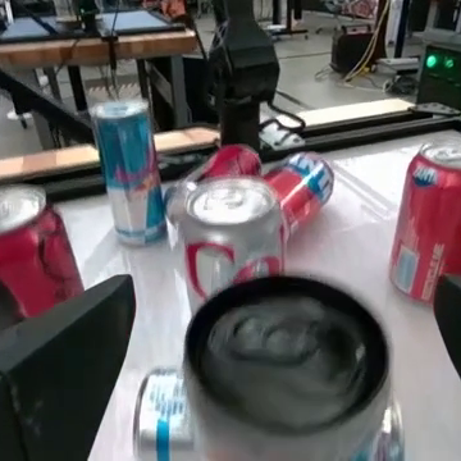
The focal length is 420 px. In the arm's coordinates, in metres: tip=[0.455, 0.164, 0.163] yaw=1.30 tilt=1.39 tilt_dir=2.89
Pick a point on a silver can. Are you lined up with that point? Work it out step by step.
Silver can: at (287, 365)
Going straight down, the gripper lands at: (289, 340)
Gap right in the picture ≈ -0.002 m
Gap up in the picture ≈ -0.008 m
Picture right, in the arm's axes = (cos(yaw), sin(yaw)) = (cos(1.30), sin(1.30)) = (0.267, 0.964)
Picture up, in the arm's axes = (-sin(yaw), cos(yaw)) = (-0.964, 0.267)
Move = gap right × picture right + gap up × picture up = -0.002 × (0.267, 0.964) + (-0.008) × (-0.964, 0.267) = (0.007, -0.004) m
Goal = tip + move = (0.455, 0.164) + (0.007, -0.004) = (0.462, 0.160) m
Length of the move = √(0.007² + (-0.004)²) = 0.008 m
Lined up (within 0.02 m)? 0.008 < 0.02, so yes
